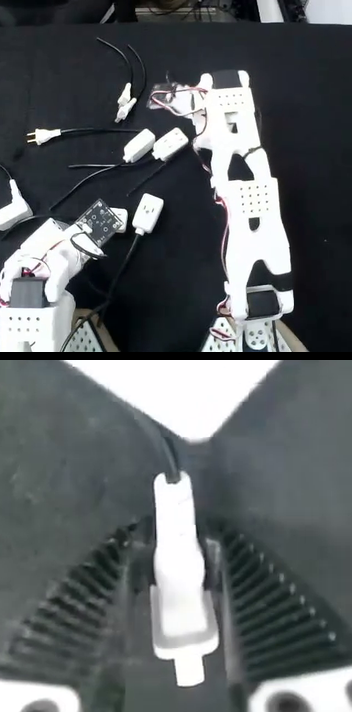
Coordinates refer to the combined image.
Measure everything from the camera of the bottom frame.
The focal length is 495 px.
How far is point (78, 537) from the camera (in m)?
0.125
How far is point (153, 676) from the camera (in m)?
0.147
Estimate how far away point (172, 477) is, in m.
0.117
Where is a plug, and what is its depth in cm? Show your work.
Pixel: (183, 593)
Endpoints: (178, 481), (187, 685)
Size in the image = sqrt((187 - 178)^2 + (685 - 481)^2) = 204 px
Actual size ≈ 5.0 cm
Depth = focal length * actual size / size in the image = 495 * 5.0 / 204 = 12.1 cm
